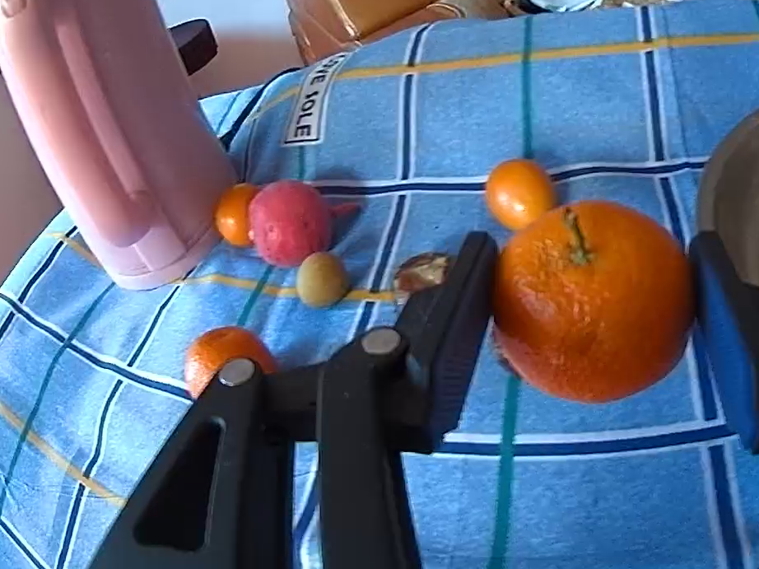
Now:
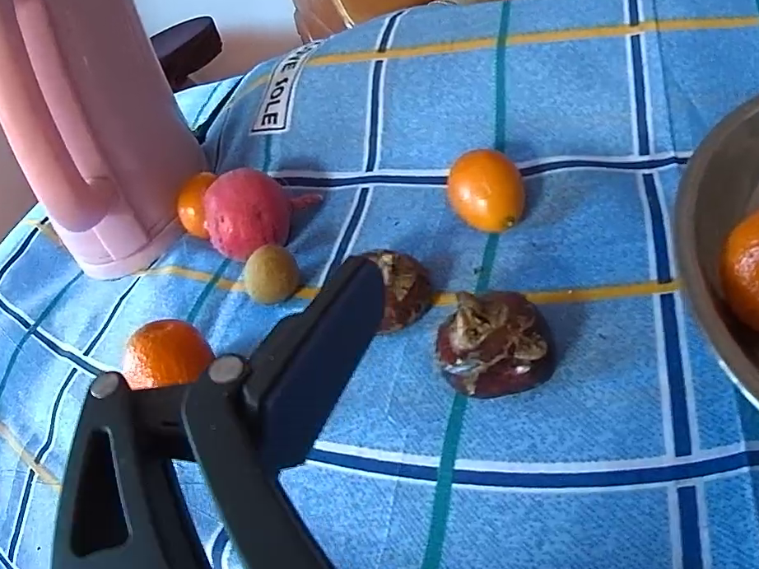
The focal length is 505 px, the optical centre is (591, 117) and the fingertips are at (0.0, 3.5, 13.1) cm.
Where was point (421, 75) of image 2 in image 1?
[450, 88]
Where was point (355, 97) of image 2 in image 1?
[387, 109]
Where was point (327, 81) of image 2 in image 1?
[359, 94]
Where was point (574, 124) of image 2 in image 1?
[595, 133]
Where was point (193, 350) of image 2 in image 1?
[257, 354]
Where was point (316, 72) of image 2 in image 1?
[347, 86]
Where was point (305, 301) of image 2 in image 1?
[357, 300]
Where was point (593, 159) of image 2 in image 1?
[614, 165]
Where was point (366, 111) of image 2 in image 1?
[399, 123]
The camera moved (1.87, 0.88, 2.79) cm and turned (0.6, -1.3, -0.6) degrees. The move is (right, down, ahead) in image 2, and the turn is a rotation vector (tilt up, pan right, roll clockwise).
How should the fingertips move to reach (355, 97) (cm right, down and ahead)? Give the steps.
In image 1: (387, 109)
Lens distortion: too large to triangulate
Depth ≈ 28.5 cm
Right of the camera ≈ -14.4 cm
Down from the camera ≈ -1.2 cm
From the fingertips = (right, down, depth) - fingertips = (-14.4, -1.2, 28.5) - (0.0, 3.5, 13.1) = (-14.4, -4.7, 15.4) cm
If I closed now, would that point be between the fingertips? no
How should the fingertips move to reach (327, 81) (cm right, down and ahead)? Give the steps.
In image 1: (359, 94)
Lens distortion: too large to triangulate
Depth ≈ 28.7 cm
Right of the camera ≈ -16.7 cm
Down from the camera ≈ -2.3 cm
From the fingertips = (right, down, depth) - fingertips = (-16.7, -2.3, 28.7) - (0.0, 3.5, 13.1) = (-16.7, -5.8, 15.6) cm
If I closed now, would that point be between the fingertips? no
